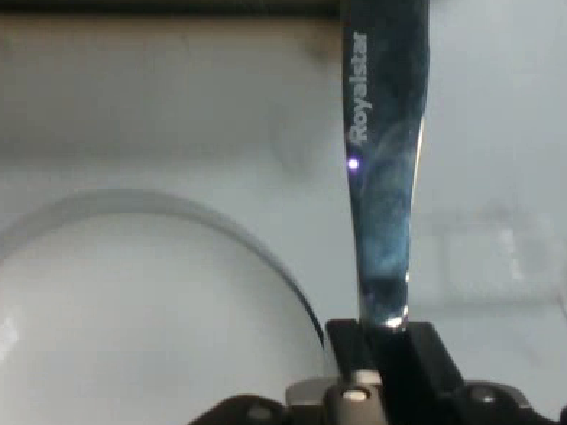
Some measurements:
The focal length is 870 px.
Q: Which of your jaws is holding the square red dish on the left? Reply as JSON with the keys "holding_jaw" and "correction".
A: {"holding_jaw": null, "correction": "The dish on the left is round and white, not square and red, and it is not held by the jaws."}
Q: depth of the plate at (119,373)
(Unit: cm) Round it. Reply in plain English.
A: From where the picture was taken, the plate at (119,373) is about 40 centimeters away.
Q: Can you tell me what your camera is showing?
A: A shiny metal utensil stands upright between black gripper jaws, with a round white dish to its left on a pale surface.
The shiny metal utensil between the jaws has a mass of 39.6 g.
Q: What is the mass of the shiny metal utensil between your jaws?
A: 39.6 g
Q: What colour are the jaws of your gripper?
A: The jaws of my gripper are black.
Q: The plate at (119,373) and the spot at (381,140): distance, in cm? Round it. Reply in plain English.
A: The plate at (119,373) and the spot at (381,140) sit about 26 centimeters from each other.
